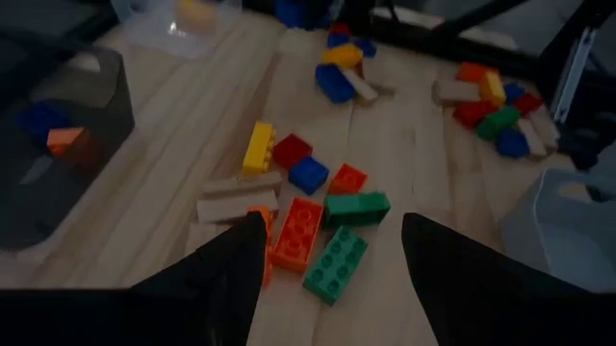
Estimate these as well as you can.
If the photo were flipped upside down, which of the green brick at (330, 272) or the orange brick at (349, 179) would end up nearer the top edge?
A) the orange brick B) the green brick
B
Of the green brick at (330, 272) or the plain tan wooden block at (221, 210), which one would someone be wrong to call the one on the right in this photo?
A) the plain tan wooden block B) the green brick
A
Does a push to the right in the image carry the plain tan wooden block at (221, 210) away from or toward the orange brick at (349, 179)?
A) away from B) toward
B
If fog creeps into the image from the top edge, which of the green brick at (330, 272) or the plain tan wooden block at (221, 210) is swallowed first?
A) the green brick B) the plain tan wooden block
B
